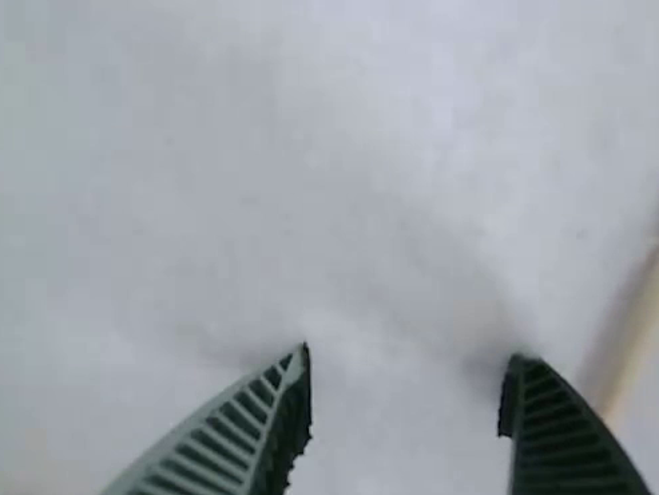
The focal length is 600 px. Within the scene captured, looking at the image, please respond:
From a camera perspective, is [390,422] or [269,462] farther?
[390,422]

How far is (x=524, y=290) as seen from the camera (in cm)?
13.2

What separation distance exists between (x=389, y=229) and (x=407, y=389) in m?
0.040

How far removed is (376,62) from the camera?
117 mm

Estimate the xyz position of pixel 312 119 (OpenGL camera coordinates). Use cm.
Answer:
(-0.3, 2.6, -12.2)

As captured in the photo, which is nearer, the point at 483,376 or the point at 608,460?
the point at 608,460

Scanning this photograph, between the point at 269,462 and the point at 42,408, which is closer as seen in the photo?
the point at 269,462

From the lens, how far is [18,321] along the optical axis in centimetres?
14.0

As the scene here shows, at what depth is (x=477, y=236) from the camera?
0.128 metres

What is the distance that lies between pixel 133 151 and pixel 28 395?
2.64 inches

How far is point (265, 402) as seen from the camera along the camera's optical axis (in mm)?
114

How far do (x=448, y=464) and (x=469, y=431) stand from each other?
0.036 ft

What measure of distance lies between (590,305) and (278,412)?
2.89 inches

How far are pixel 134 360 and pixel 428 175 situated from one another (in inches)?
3.15

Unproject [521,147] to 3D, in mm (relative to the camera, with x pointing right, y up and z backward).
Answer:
(39, 20, -121)

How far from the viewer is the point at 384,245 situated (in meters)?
0.130

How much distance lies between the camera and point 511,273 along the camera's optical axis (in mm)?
131

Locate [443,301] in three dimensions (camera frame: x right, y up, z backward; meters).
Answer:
(0.025, -0.012, -0.134)

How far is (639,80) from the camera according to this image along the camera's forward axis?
0.116 m

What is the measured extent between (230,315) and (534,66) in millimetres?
82

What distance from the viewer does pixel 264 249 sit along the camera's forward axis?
132mm
